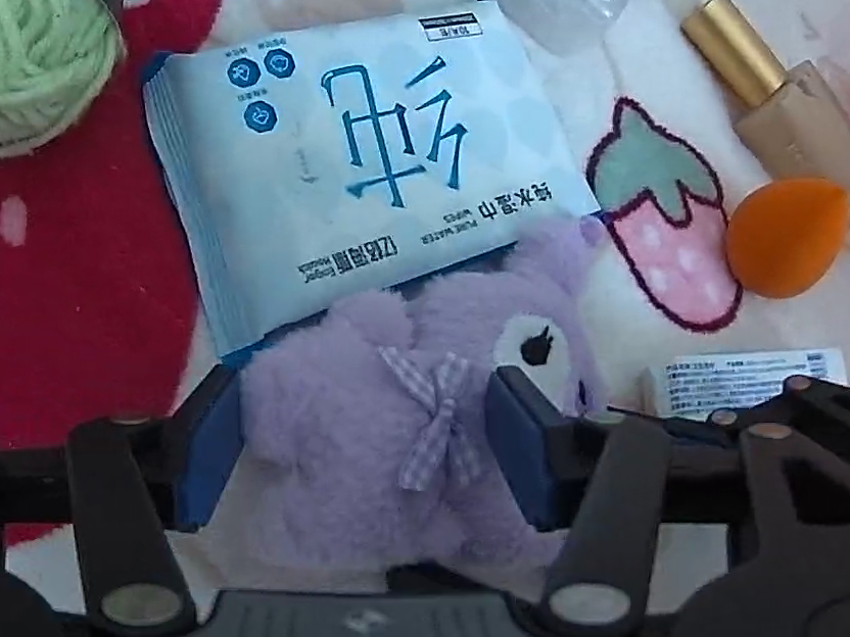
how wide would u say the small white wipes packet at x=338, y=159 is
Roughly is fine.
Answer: 7 centimeters
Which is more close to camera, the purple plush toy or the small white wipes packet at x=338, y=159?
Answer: The purple plush toy
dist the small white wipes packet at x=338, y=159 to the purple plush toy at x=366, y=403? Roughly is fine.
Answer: 7 centimeters
